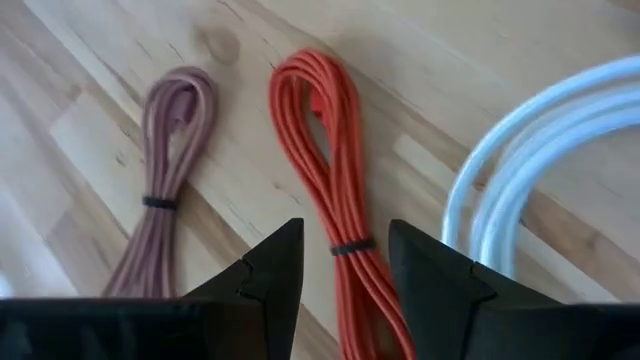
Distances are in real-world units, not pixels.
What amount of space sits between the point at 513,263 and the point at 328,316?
0.260ft

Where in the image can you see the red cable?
(322, 180)

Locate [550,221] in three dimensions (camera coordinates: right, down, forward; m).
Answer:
(0.091, 0.015, 0.128)

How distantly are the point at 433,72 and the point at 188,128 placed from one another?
0.125 m

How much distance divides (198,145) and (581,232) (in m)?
0.175

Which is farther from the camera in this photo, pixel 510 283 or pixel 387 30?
pixel 387 30

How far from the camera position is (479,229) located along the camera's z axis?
122mm

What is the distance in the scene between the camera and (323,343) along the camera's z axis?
0.142m

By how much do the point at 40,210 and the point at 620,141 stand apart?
29.6cm

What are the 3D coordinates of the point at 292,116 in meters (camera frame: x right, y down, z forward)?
(-0.014, -0.031, 0.151)

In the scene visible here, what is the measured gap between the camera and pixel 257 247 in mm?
82

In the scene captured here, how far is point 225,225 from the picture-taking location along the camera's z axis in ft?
0.530

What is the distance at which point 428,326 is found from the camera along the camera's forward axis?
7.7cm

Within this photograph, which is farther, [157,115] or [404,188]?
[157,115]

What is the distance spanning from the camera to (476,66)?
143 millimetres

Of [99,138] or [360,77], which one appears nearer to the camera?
[360,77]

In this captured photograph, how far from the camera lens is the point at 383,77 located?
153 millimetres

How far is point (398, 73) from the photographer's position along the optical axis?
0.497 feet
